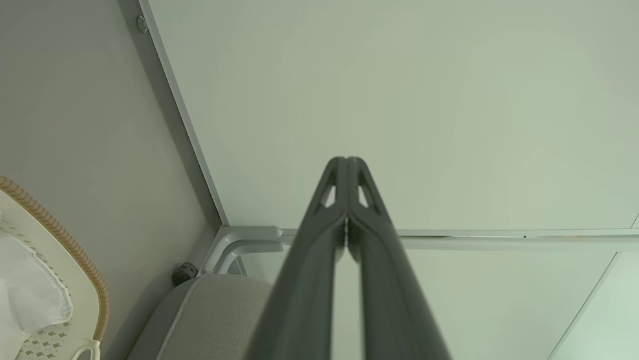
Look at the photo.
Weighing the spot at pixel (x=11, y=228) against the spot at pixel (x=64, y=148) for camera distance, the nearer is the spot at pixel (x=11, y=228).
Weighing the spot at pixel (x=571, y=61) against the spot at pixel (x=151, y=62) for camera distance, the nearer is the spot at pixel (x=571, y=61).
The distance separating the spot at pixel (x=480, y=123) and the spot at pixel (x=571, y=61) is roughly 19.8 centimeters.
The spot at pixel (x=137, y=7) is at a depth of 67.7 centimeters.
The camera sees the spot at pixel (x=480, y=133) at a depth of 67.2 centimeters.
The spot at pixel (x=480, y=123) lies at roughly 65.5 centimeters from the camera.
